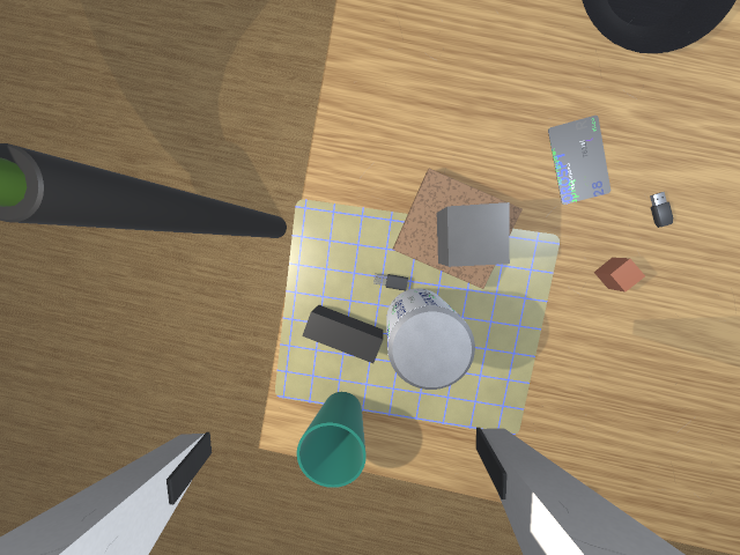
Operator: In image terms, is the can at (x=428, y=340) left of the end effector?
Robot: No.
Operator: My fingers need to get to the box at (x=426, y=223). Left or right, up or down, forward or back, by how much each? A rough figure will do. Reply in plain English.
Robot: 3 inches to the right, 3 inches up and 9 inches forward, relative to the hand.
Operator: hey which is nearer the gripper tips, the spot at (x=424, y=31) or the block at (x=343, y=333)? Answer in a sentence.
Robot: The closer one is the block at (x=343, y=333).
